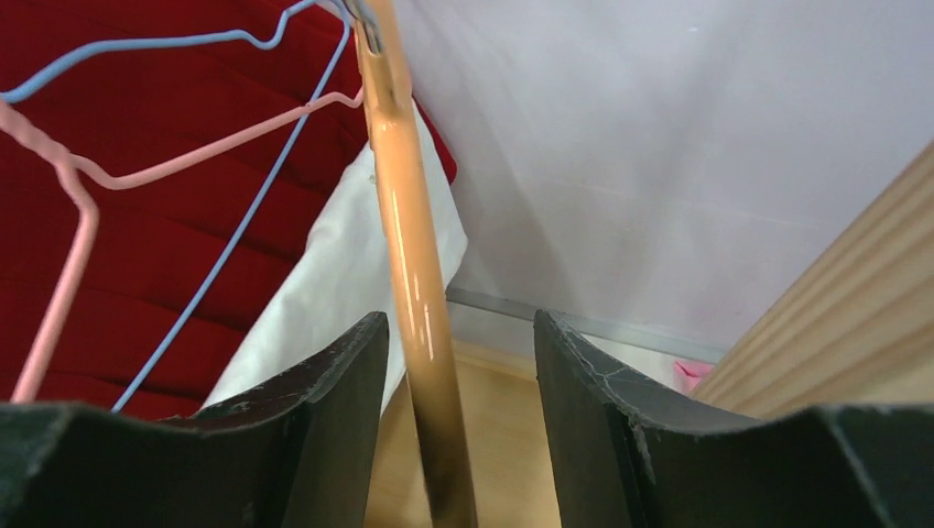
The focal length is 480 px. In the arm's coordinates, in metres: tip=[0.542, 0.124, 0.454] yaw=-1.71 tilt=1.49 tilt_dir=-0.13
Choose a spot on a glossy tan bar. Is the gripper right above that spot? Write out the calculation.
Glossy tan bar: pixel (401, 198)
Where the gripper would land: (459, 319)
Gap right in the image ≈ -0.007 m
Gap up in the image ≈ 0.001 m
Image right, in the arm's axes = (cos(yaw), sin(yaw)) = (cos(-1.71), sin(-1.71)) = (-0.139, -0.990)
Image up, in the arm's axes = (-sin(yaw), cos(yaw)) = (0.990, -0.139)
Move = gap right * image right + gap up * image up = -0.007 * (-0.139, -0.990) + 0.001 * (0.990, -0.139) = (0.002, 0.007) m
Target = tip + move = (0.542, 0.124) + (0.002, 0.007) = (0.544, 0.131) m
Length of the move = sqrt(0.002^2 + 0.007^2) = 0.007 m
Lined up (within 0.02 m)? 0.007 < 0.02, so yes
